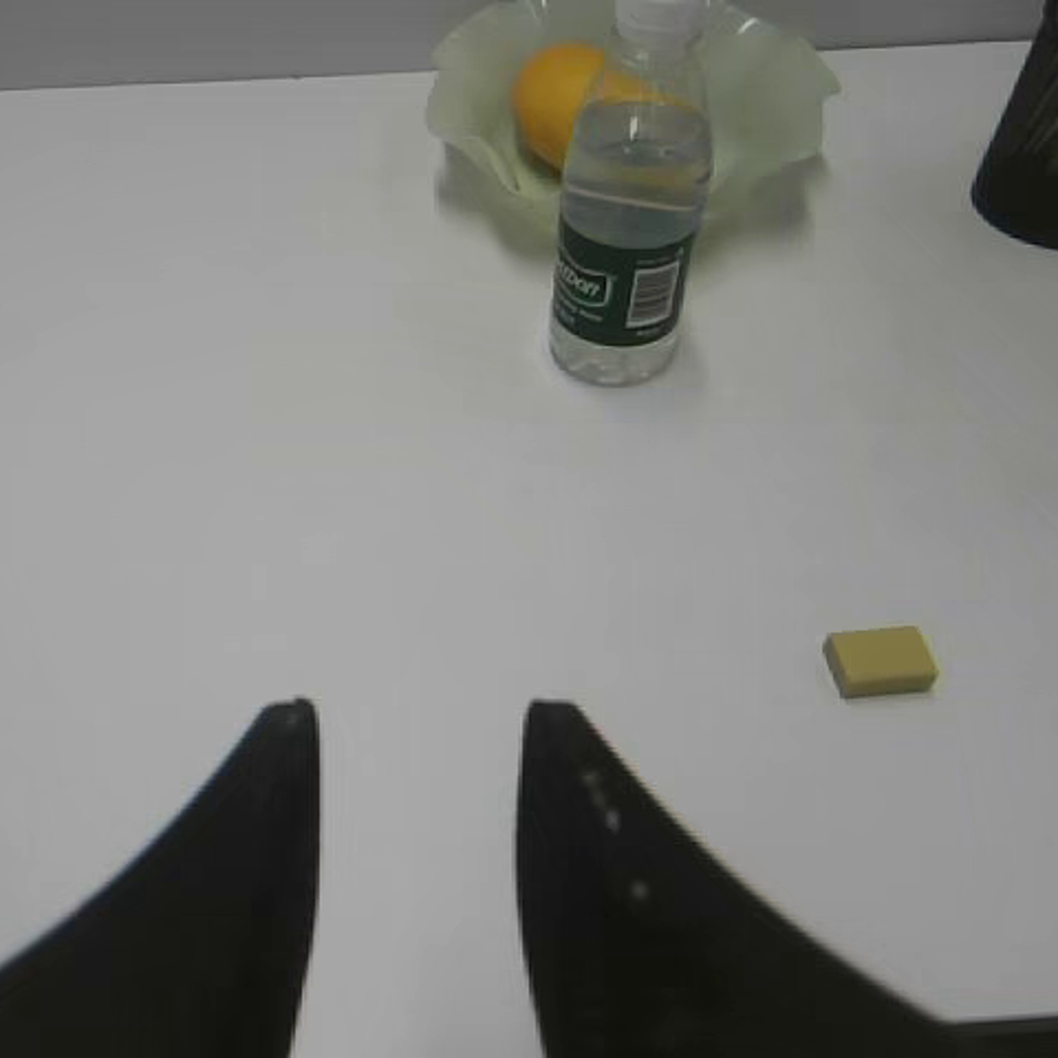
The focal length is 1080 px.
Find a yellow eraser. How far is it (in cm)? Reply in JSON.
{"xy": [884, 660], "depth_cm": 38.5}
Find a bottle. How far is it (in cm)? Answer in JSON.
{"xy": [640, 155], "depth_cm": 41.8}
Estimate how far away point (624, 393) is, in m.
0.49
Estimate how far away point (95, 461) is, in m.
0.47
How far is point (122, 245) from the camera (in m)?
0.57
